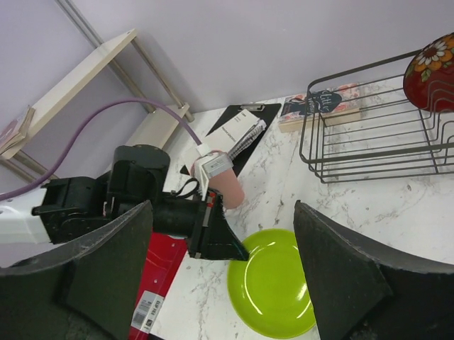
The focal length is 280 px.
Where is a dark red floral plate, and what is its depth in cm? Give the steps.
Pixel: (429, 74)
Edge pixels: (428, 45), (428, 110)
Apparent size = 110 - 45 = 65 px
True size: about 12.5 cm
Depth = focal length * true size / apparent size = 280 * 12.5 / 65 = 53.8 cm
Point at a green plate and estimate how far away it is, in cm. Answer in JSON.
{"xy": [268, 293], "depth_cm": 41.7}
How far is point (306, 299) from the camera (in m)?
0.40
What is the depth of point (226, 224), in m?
0.41
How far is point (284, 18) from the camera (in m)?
0.67
